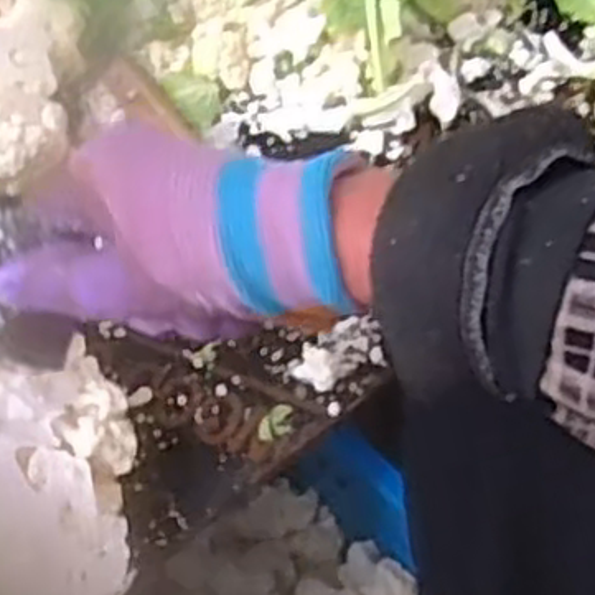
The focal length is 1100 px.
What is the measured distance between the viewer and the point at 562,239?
0.349m

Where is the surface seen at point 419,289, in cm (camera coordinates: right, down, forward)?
(4.0, -0.3, 36.5)

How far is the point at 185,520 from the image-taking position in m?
0.536

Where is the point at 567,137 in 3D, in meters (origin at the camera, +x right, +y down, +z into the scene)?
(0.092, -0.054, 0.377)

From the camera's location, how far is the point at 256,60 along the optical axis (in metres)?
0.656

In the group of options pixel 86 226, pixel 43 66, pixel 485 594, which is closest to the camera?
pixel 86 226

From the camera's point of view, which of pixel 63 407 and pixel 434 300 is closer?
pixel 434 300

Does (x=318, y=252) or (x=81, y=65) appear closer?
(x=318, y=252)

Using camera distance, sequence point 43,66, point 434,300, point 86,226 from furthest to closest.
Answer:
point 43,66
point 86,226
point 434,300

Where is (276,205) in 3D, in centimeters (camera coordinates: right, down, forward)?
(-0.8, -3.3, 39.1)

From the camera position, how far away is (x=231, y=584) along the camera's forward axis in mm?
696

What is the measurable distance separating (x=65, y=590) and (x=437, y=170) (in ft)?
0.824

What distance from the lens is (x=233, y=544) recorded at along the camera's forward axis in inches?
29.21

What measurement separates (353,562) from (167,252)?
1.158 ft

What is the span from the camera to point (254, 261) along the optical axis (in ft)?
1.276

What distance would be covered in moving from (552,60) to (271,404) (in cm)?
28.4

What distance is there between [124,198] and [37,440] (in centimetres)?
14.3

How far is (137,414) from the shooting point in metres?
0.561

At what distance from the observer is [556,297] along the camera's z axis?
0.349m

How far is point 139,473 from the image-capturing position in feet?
1.808

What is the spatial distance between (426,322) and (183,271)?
0.289 ft

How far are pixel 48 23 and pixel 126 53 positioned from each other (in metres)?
0.052

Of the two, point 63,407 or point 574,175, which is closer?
point 574,175
